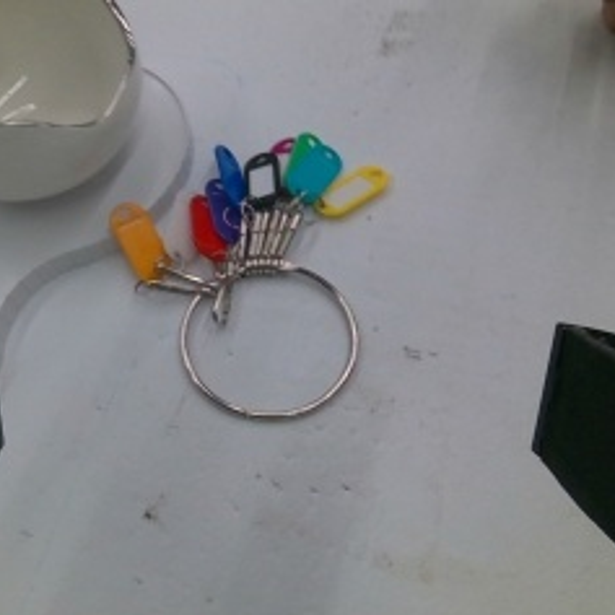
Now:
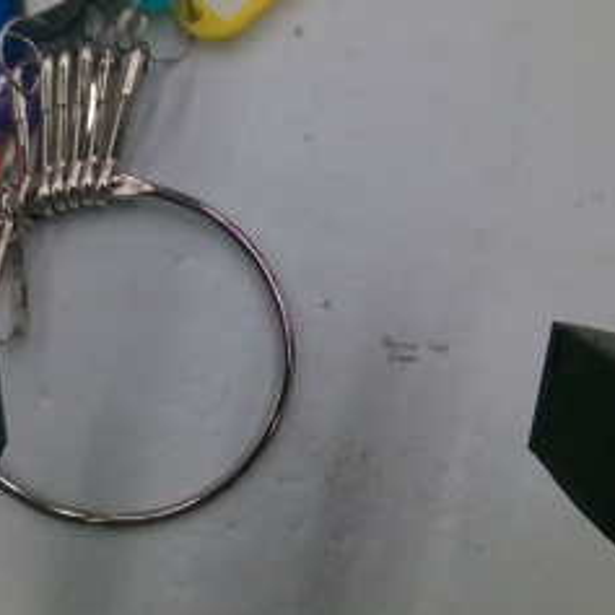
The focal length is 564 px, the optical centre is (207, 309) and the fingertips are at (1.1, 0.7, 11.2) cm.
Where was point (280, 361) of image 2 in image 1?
[349, 350]
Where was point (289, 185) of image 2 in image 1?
[361, 276]
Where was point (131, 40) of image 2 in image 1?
[295, 210]
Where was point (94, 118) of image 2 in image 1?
[276, 237]
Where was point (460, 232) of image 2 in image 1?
[444, 304]
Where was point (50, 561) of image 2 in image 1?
[219, 435]
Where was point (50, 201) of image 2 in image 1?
[249, 268]
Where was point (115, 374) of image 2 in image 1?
[267, 348]
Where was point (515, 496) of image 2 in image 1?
[473, 431]
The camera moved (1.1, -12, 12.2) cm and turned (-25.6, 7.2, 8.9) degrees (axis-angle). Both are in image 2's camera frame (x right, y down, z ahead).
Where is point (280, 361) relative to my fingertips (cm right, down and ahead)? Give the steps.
Same point in image 1: (349, 350)
Lens distortion: small
Corrected for the turn = (349, 350) rotated by (25.6, -7.2, -8.9) degrees = (267, 71)
Shift in y = 71 - 361 = -290 px
Pixels from centre = 71 - 309 = -238 px
Depth = (focal length * move down - pixels from centre * move ahead) / shift = (564 * (-12) - (-238) * 12.2) / (-290) = (-6768 - (-2903.6)) / (-290) = -3864.4 / (-290) = 13.3 cm
Right of the camera = (x - centre x) * depth / focal length = (280 - 207) * 13.3 / 564 = 1.7 cm
Down from the camera = (y - centre y) * depth / focal length = (361 - 309) * 13.3 / 564 = 1.2 cm
Offset = (right, down, depth) - fingertips = (1.7, 1.2, 13.3) - (1.1, 0.7, 11.2) = (0.6, 0.5, 2.1) cm
Is that point where the fingertips would close? no
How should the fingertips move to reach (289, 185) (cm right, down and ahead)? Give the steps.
Same point in image 1: (361, 276)
Lens distortion: small
Corrected for the turn = (361, 276) rotated by (25.6, -7.2, -8.9) degrees = (274, -20)
Shift in y = -20 - 185 = -205 px
Pixels from centre = -20 - 309 = -329 px
Depth = (focal length * move down - pixels from centre * move ahead) / shift = (564 * (-12) - (-329) * 12.2) / (-205) = (-6768 - (-4013.8)) / (-205) = -2754.2 / (-205) = 13.4 cm
Right of the camera = (x - centre x) * depth / focal length = (289 - 207) * 13.4 / 564 = 1.9 cm
Down from the camera = (y - centre y) * depth / focal length = (185 - 309) * 13.4 / 564 = -2.9 cm
Offset = (right, down, depth) - fingertips = (1.9, -2.9, 13.4) - (1.1, 0.7, 11.2) = (0.8, -3.6, 2.2) cm
Is that point where the fingertips would close? no
